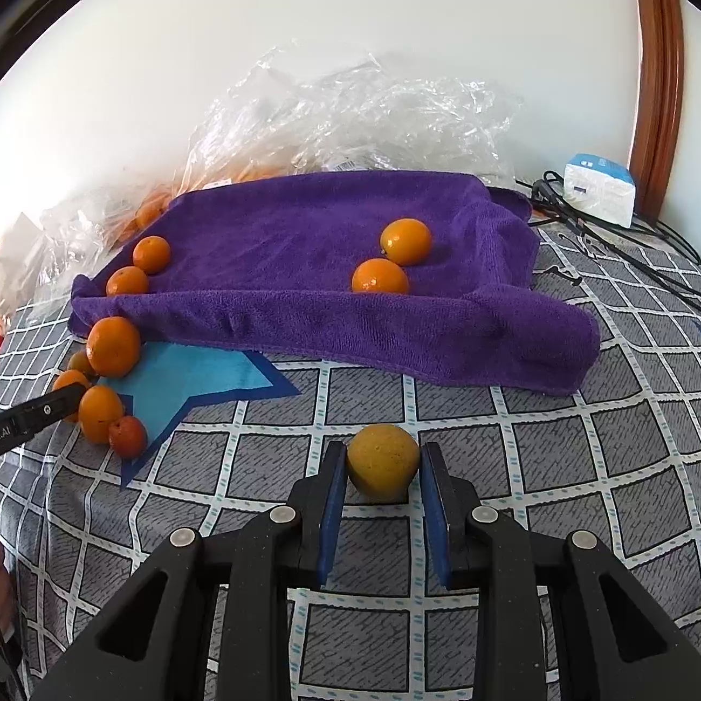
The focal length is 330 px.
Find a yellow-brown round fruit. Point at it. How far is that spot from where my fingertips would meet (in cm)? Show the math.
Where the fingertips would meet: at (385, 459), depth ≈ 12.9 cm
Yellow-brown round fruit: at (381, 453), depth ≈ 10.8 cm
Forward = object depth - fingertip depth = 10.8 - 12.9 = -2.1 cm
Right of the fingertips ≈ -0.2 cm
Down from the fingertips ≈ -0.8 cm
Distance = √(forward² + right² + down²) = √((-2.1)² + (-0.2)² + (-0.8)²) = 2.3 cm
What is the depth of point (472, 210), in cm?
22.4
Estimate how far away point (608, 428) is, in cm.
13.2
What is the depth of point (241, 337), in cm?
17.8
